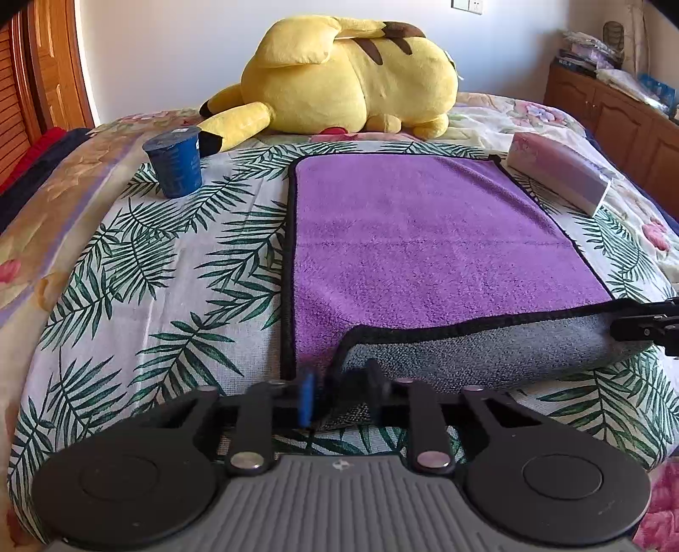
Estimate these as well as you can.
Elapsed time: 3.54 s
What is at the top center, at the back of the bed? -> a yellow plush toy
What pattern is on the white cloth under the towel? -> leaves
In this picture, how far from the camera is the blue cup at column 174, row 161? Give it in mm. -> 274 mm
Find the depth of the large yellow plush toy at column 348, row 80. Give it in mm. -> 424 mm
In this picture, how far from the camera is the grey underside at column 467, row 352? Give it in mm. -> 159 mm
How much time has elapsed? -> 3.54 s
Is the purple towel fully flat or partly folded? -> partly folded
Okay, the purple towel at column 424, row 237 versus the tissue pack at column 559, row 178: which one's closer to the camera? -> The purple towel
